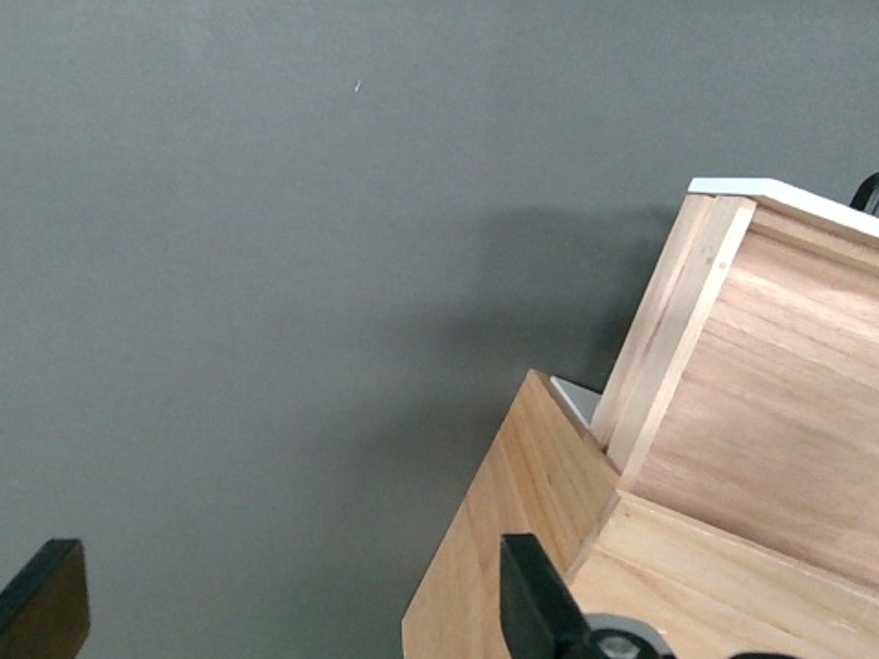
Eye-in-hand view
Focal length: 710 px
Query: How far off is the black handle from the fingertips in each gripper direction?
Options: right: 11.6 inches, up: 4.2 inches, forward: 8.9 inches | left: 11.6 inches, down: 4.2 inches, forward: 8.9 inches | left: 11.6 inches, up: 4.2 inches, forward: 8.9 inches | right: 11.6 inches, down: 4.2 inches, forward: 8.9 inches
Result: right: 11.6 inches, up: 4.2 inches, forward: 8.9 inches
